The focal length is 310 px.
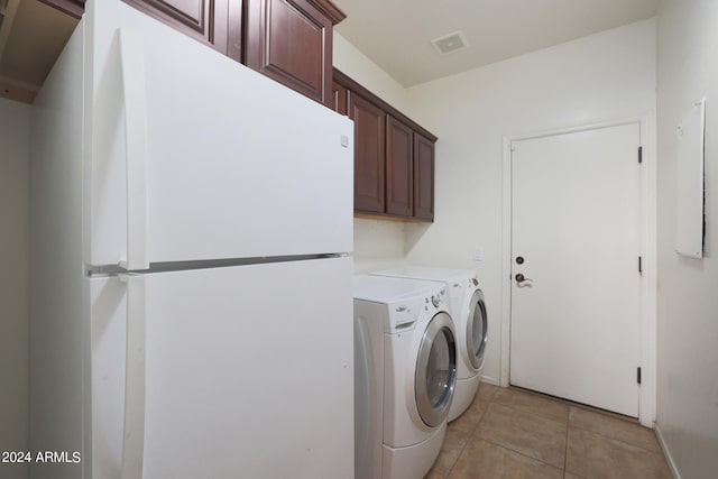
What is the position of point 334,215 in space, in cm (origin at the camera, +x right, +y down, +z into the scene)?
(-8, -8, 101)

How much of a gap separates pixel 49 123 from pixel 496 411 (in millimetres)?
2836

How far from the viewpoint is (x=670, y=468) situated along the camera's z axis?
66.3 inches

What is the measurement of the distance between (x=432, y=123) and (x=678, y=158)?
188 centimetres

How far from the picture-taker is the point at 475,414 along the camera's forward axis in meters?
2.23

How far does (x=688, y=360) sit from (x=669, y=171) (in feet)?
3.47

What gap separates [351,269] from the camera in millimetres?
1073

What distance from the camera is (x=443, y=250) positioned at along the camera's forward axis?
2.97m

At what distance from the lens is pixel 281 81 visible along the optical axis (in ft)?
3.69

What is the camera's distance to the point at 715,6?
1232 mm

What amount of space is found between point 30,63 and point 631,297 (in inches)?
131

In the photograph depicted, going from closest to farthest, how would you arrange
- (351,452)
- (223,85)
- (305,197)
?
1. (223,85)
2. (305,197)
3. (351,452)

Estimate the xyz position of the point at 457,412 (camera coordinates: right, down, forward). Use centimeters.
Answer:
(68, 120, 214)

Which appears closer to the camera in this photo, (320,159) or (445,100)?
(320,159)

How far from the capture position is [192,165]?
2.10 feet

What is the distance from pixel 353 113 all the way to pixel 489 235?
1614mm

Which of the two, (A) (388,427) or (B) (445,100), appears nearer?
(A) (388,427)

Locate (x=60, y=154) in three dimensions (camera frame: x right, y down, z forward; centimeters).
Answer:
(-73, -21, 76)

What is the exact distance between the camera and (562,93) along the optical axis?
7.99 ft

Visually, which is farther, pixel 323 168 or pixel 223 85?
pixel 323 168

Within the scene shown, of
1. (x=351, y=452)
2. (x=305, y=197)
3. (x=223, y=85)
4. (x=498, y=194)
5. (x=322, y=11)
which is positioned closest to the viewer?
(x=223, y=85)

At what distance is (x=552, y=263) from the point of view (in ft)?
8.08

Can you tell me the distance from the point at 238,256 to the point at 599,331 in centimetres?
267
